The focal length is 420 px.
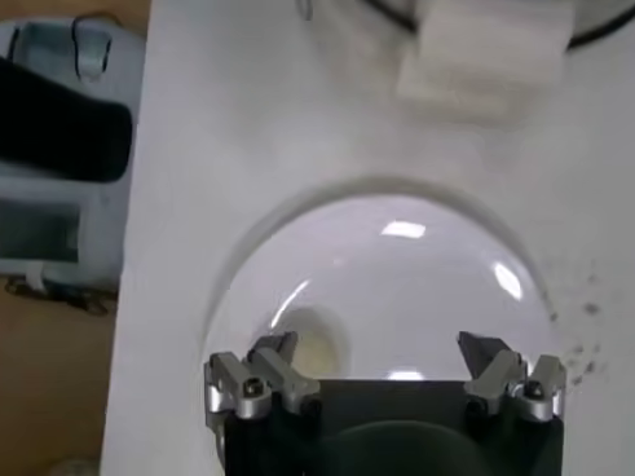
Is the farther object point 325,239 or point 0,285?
point 0,285

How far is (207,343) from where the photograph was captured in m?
0.371

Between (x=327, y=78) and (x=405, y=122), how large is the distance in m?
0.087

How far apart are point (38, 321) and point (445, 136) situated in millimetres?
1189

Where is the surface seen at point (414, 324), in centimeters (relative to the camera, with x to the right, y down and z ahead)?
(9.1, 8.0, 38.7)

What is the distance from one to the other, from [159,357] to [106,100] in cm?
75.0

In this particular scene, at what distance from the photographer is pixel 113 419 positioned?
0.385 metres

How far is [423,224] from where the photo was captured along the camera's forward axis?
0.379m

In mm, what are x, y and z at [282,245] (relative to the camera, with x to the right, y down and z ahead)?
(-30, 6, 378)

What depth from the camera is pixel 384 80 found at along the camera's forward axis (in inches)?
16.32

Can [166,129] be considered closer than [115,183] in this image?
Yes

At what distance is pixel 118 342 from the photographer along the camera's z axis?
0.392 m

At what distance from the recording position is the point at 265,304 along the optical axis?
38.1 cm

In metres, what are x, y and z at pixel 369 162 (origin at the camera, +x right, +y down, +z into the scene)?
(0.051, -0.073, 0.407)

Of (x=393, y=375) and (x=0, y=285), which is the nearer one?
(x=393, y=375)

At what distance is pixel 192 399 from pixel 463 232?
0.286 metres

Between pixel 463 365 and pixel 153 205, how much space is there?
32.4 centimetres

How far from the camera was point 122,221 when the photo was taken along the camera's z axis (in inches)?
36.54

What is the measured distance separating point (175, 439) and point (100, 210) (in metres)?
0.669

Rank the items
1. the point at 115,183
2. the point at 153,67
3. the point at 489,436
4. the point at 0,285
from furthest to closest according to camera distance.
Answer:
the point at 0,285, the point at 115,183, the point at 153,67, the point at 489,436

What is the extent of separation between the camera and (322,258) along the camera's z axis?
38.5cm

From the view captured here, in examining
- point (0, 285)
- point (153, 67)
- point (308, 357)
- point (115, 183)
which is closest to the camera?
point (308, 357)

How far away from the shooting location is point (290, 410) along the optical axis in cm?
15.2
